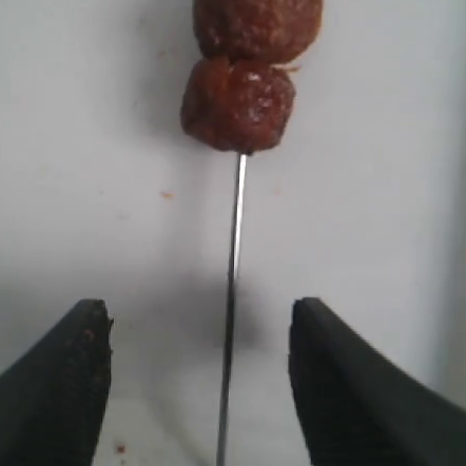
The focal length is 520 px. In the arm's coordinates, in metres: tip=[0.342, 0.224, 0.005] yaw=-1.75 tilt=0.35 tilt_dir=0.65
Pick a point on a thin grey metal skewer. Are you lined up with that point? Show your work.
Thin grey metal skewer: at (240, 175)
Going straight down, the gripper lands at: (221, 306)
Error right in the picture ≈ 0.005 m
Error up in the picture ≈ 0.036 m
Picture right, in the arm's axes = (cos(yaw), sin(yaw)) = (cos(-1.75), sin(-1.75)) = (-0.178, -0.984)
Picture up, in the arm's axes = (-sin(yaw), cos(yaw)) = (0.984, -0.178)
Move = error right · picture right + error up · picture up = 0.005 · (-0.178, -0.984) + 0.036 · (0.984, -0.178) = (0.035, -0.011) m
Target = tip + move = (0.342, 0.224) + (0.035, -0.011) = (0.377, 0.213) m
Length of the move = √(0.035² + (-0.011)²) = 0.037 m
Lined up (within 0.02 m)? 0.037 ≥ 0.02, so no
